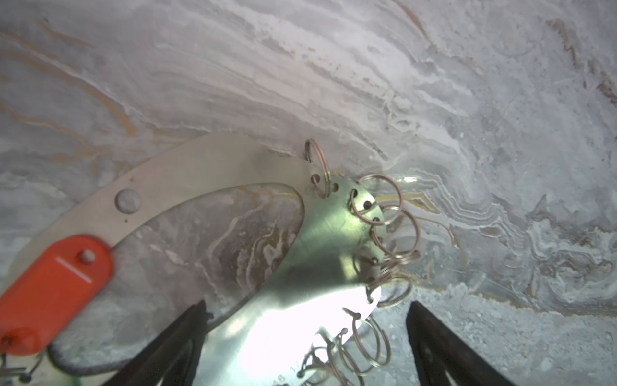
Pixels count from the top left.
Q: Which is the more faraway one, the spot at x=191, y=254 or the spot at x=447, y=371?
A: spot at x=191, y=254
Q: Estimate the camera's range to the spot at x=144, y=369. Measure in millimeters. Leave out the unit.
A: 63
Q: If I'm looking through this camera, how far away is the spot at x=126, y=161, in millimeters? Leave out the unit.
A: 83
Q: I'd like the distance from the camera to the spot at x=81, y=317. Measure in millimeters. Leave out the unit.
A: 88
